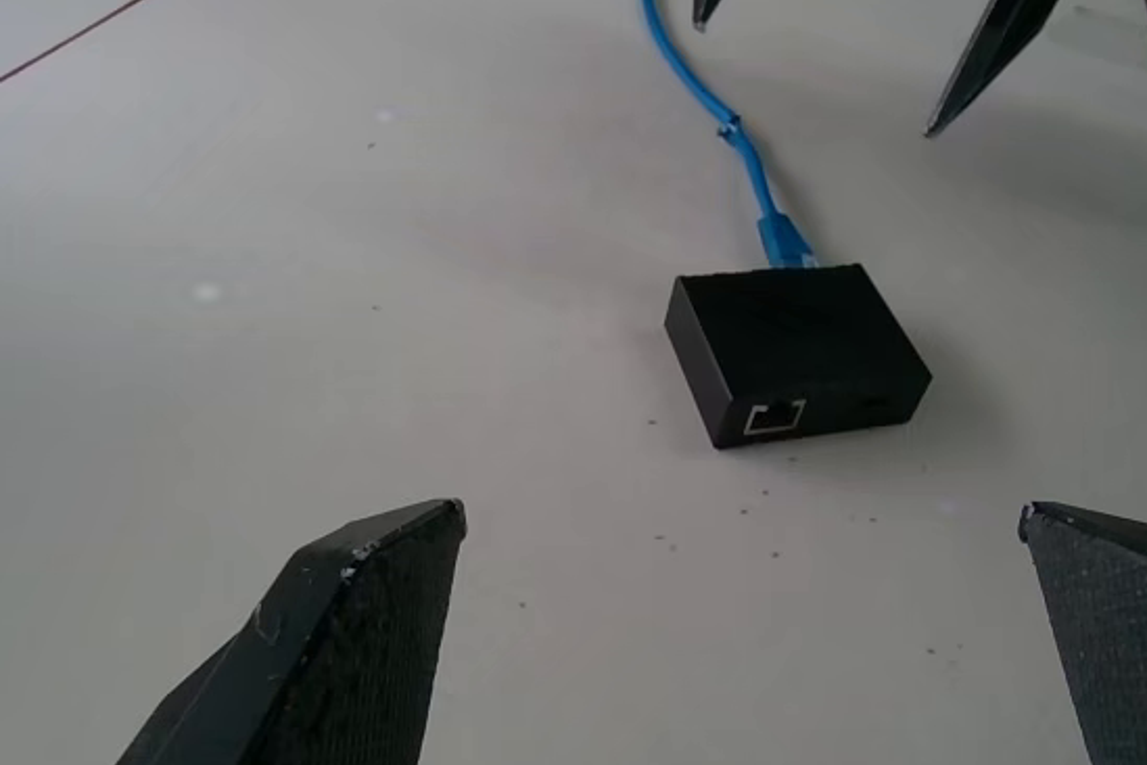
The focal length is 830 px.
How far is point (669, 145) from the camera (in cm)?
28.3
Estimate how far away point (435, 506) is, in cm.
9.7
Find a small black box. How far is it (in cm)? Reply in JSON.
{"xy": [790, 354], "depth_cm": 20.6}
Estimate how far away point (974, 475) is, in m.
0.213
